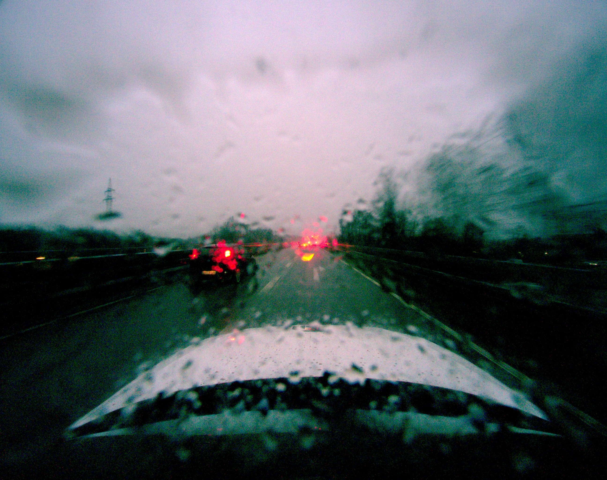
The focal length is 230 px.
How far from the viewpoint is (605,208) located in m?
6.34

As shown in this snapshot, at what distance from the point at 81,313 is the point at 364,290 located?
700cm

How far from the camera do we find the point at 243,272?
9101mm

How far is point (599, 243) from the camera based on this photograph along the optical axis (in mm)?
6147

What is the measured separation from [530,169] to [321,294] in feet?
26.3

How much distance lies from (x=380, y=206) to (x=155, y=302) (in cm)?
1819

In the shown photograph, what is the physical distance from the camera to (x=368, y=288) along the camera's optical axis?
6.99 m

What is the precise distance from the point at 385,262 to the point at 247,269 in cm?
589

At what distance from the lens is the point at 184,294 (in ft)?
21.1

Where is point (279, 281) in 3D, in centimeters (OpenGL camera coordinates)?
(-104, -157, -845)

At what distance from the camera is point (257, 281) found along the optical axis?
8.28 meters

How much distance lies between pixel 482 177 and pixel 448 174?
1.35 m

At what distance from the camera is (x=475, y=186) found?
1045cm

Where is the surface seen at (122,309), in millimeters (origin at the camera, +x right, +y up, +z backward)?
(-4232, -1588, -5196)

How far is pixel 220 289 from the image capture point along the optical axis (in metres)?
6.64

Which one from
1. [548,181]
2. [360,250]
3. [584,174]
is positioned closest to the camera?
[584,174]

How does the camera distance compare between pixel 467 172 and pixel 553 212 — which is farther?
pixel 467 172

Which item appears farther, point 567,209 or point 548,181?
point 548,181

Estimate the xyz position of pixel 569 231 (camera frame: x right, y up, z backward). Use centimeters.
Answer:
(822, 22, -713)

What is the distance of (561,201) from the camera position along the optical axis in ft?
23.6

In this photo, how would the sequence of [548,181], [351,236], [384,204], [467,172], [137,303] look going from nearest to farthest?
[137,303] → [548,181] → [467,172] → [384,204] → [351,236]

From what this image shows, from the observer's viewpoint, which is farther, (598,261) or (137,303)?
(598,261)

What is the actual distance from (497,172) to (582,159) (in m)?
4.38
